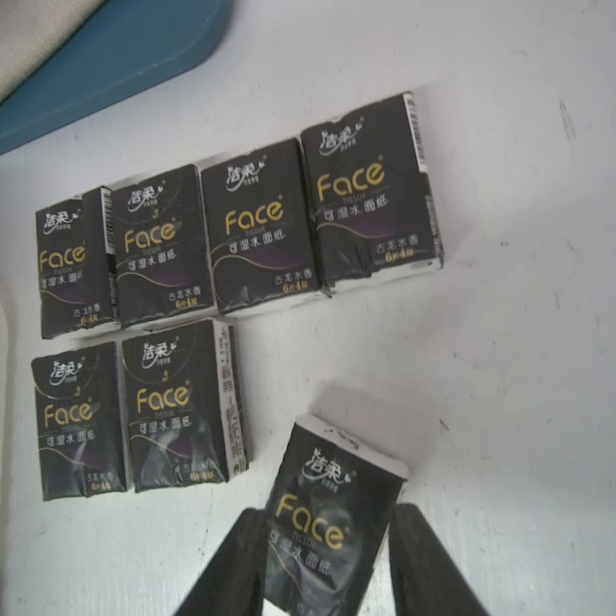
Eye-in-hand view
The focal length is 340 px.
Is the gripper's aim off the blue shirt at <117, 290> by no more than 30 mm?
This image doesn't seem to have a blue shirt in it.
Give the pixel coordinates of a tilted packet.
<343, 468>
